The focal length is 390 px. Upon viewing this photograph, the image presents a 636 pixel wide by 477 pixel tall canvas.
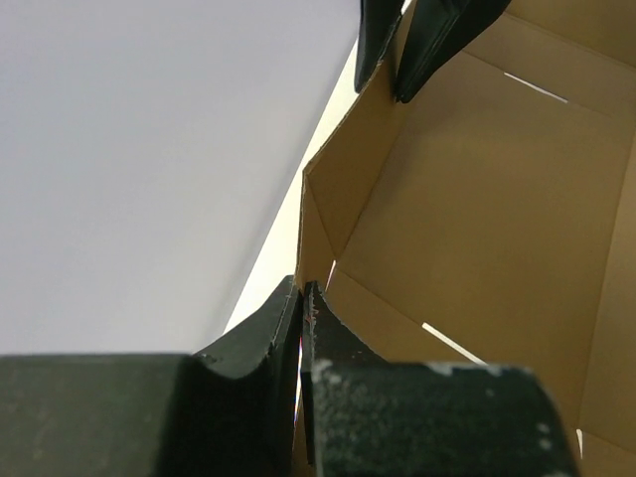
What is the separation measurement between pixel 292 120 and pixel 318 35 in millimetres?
178

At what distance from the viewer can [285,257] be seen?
0.662 m

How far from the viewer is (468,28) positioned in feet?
0.685

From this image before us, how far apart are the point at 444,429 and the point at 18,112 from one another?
2.159ft

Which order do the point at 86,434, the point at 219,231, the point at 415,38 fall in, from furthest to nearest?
1. the point at 219,231
2. the point at 415,38
3. the point at 86,434

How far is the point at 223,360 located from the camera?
0.245 ft

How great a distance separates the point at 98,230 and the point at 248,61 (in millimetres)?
384

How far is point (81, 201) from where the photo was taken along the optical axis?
0.575 m

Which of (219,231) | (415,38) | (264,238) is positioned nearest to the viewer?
(415,38)

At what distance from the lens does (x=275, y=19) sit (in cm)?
70.7

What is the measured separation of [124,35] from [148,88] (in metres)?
0.078

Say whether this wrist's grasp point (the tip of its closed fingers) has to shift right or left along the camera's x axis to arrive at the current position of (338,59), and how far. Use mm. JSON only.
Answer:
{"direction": "right", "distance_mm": 51}

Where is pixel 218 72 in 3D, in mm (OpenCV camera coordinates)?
(-167, -291, 662)

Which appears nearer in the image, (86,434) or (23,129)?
(86,434)

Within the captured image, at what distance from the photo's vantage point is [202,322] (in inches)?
28.53

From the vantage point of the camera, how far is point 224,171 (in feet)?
2.297

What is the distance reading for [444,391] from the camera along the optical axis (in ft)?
0.107

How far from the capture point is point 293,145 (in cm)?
77.5

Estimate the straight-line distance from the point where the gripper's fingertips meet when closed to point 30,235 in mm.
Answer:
561

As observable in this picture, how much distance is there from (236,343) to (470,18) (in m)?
0.208

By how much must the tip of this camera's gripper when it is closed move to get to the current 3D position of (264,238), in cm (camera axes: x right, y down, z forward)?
(-9.4, -2.5, 61.1)

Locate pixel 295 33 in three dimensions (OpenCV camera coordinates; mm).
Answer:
(-38, -398, 737)

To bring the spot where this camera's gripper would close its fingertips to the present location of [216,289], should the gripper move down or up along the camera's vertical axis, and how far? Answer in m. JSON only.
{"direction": "down", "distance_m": 0.070}

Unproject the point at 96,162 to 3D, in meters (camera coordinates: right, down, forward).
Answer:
(-0.327, -0.120, 0.578)

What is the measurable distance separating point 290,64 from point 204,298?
18.55 inches

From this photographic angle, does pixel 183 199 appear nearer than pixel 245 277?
Yes

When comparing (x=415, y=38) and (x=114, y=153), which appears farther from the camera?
(x=114, y=153)
